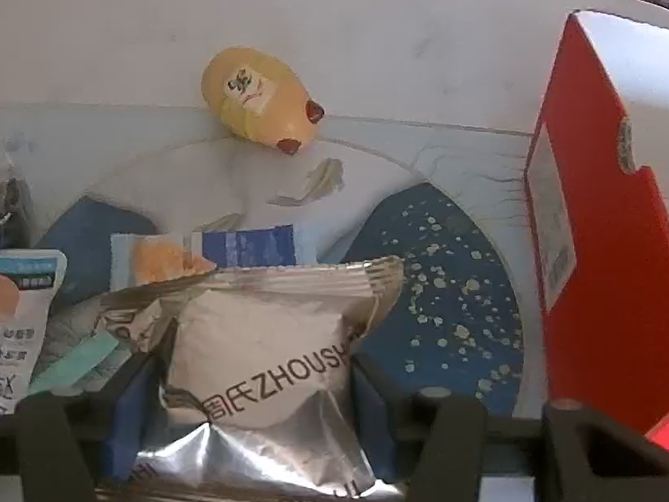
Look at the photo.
**Question:** If the open red box at (617, 231) must end up exactly halfway across the photo, which way does it travel, left or right?
**Answer:** left

**Question:** In top-left-origin pixel coordinates, is the y of the blue-and-orange cracker packet at (203, 251) minus the y of the yellow toy negative or positive?
**Answer:** positive

**Question:** Does reaching the silver foil snack packet at (260, 361) with the camera take a longer move than reaching the yellow toy?
**Answer:** no

**Question:** If the image were mistakenly rotated 180 degrees, which side of centre would the blue-and-orange cracker packet at (203, 251) land on, left or right?
**Answer:** right

**Question:** In the OpenGL convention, where the camera looks down the negative z axis, which object has a z value nearer to zero, the silver foil snack packet at (260, 361) or the yellow toy?
**Answer:** the silver foil snack packet

